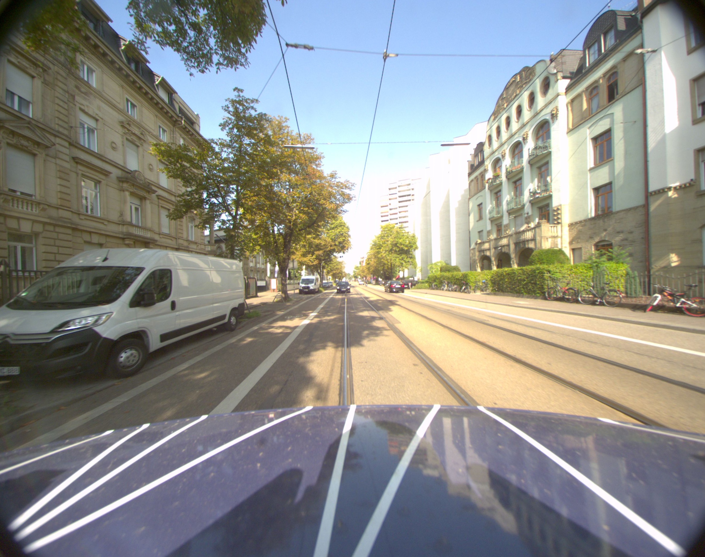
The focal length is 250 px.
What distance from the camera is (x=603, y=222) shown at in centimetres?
1627

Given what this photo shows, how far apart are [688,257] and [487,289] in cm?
1081

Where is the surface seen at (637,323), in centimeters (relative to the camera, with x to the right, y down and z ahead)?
(899, 134, 785)

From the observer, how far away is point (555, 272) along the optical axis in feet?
44.4

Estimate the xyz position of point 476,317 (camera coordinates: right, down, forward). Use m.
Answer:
(5.01, 1.48, 10.13)

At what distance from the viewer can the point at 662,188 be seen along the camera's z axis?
13.1m

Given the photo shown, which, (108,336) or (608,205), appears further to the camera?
(608,205)

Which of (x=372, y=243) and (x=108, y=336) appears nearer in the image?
(x=108, y=336)

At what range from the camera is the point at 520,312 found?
11170 mm

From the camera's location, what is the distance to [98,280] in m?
5.61

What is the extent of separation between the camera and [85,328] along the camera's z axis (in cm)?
392

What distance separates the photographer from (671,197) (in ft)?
42.1

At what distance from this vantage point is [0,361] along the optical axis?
3597 millimetres

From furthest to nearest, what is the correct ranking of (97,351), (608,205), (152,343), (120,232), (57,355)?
(608,205)
(120,232)
(152,343)
(97,351)
(57,355)

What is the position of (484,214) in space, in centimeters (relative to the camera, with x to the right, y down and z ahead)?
(1598, -812, 3029)

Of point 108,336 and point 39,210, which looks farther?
point 39,210

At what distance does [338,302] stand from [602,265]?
15745 millimetres

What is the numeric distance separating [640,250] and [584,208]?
185 inches

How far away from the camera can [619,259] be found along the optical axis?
50.7 feet

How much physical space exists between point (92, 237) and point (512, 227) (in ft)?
108

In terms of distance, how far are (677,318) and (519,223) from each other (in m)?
18.3

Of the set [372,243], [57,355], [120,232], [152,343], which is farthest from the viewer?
[372,243]

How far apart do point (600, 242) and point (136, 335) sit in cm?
2417
